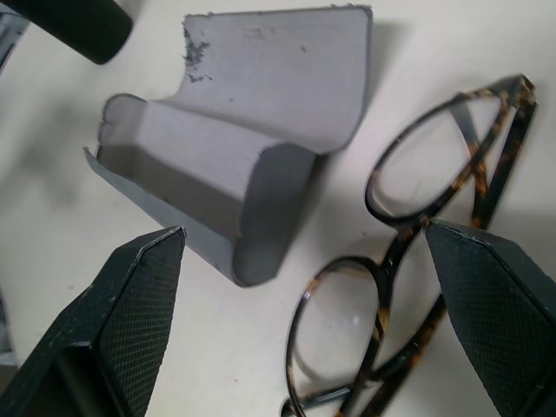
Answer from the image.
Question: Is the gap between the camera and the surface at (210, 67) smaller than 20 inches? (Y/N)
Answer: Y.

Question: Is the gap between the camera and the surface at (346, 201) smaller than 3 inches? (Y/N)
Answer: N.

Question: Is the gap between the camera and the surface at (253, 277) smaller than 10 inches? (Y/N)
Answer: Y.

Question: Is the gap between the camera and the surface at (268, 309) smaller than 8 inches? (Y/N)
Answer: Y.

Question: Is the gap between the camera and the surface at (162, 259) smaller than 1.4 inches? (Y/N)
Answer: N.

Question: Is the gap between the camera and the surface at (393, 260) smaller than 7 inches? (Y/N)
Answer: Y.

